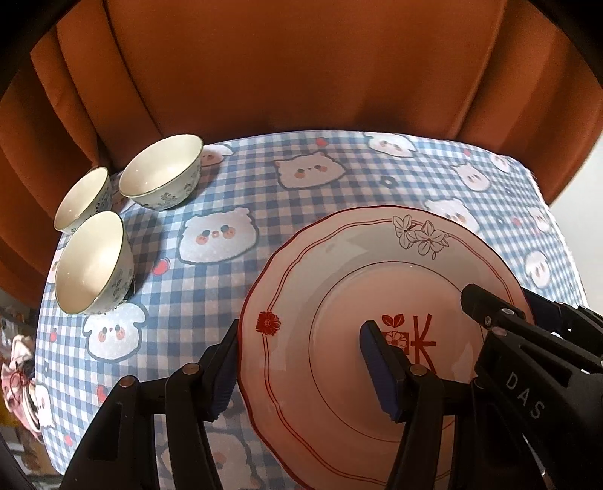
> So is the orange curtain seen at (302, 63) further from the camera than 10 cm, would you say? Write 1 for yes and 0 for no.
1
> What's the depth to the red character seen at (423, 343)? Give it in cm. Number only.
12.2
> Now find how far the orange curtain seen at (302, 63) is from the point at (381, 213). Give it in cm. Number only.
29.8
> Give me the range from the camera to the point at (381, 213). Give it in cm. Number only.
14.1
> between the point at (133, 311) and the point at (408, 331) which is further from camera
point at (133, 311)
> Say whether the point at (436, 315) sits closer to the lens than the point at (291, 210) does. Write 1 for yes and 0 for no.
1
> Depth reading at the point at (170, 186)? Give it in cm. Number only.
22.0
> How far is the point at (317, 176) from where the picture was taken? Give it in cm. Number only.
32.2
